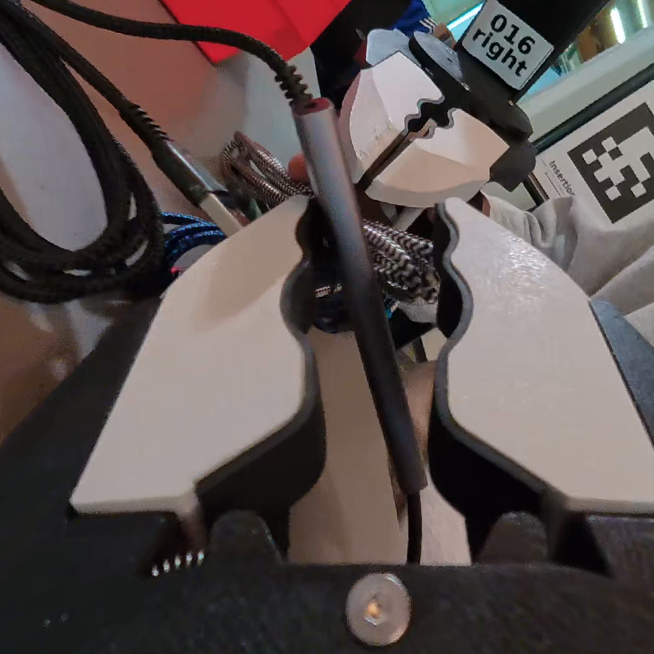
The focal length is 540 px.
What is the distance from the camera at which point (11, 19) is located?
0.455ft

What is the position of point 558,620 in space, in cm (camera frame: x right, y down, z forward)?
(2.1, 2.6, 5.2)

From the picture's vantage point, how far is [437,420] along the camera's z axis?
3.02 inches

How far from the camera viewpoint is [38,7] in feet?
0.591

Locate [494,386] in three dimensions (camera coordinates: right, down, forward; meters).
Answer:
(0.024, 0.008, 0.077)

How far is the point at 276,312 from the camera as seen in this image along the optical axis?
0.092 meters

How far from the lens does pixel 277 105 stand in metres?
0.383

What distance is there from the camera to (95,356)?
0.088 meters

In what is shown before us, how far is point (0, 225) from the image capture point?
0.419 feet

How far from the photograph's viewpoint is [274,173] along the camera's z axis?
0.243m

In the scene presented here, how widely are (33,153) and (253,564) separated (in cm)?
13.6

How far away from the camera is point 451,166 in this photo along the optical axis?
6.68 inches

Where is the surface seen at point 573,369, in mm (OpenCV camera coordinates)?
(36, 6, 78)
